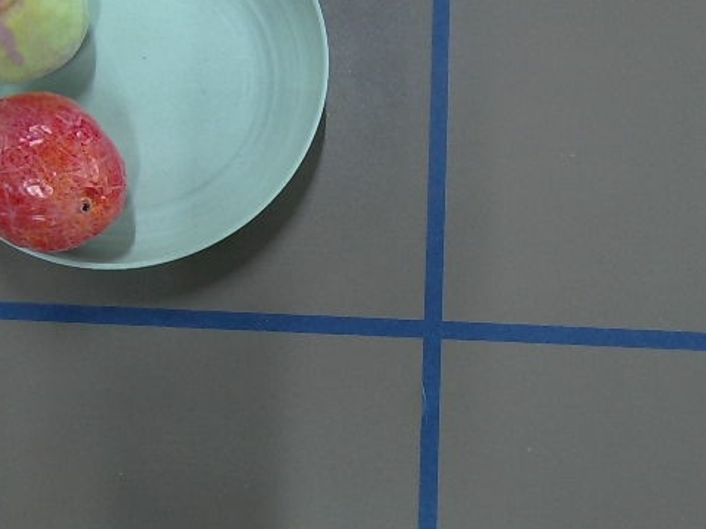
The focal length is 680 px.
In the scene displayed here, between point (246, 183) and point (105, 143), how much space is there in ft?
0.263

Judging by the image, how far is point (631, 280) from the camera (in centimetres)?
39.8

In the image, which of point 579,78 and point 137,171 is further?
point 579,78

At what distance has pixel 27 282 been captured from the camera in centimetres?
37.6

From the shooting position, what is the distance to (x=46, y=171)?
30.9 cm

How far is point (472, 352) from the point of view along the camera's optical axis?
1.271 ft

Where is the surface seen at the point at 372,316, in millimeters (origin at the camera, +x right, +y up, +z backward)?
(11, -29, -387)

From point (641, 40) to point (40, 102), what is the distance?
34.2cm

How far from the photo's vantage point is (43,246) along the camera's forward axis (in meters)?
0.329

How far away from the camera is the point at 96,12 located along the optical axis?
394mm

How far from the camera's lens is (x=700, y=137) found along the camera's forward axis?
412mm

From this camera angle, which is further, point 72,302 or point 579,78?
point 579,78

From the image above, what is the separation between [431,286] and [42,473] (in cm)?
24.0

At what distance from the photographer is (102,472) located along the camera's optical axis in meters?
0.366

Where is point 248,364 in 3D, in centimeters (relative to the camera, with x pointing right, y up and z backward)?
(-5.9, -5.6, -37.9)

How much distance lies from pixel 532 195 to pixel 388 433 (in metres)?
0.160

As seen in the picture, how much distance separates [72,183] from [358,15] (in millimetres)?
199

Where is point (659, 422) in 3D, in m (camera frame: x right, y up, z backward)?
(0.171, -0.088, -0.389)

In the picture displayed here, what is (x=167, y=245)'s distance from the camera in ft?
1.212

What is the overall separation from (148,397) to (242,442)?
0.058 metres
